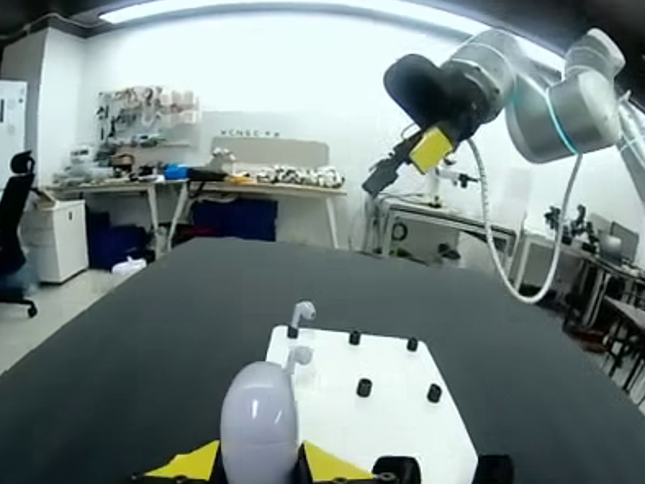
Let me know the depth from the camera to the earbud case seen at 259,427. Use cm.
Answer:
7.7 centimetres
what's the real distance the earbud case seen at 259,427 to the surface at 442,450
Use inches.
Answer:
7.0 inches
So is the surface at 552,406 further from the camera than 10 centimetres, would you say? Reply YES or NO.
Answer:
YES
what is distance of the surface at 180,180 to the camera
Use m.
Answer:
2.548 metres
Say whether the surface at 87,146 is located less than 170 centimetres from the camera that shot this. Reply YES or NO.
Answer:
NO
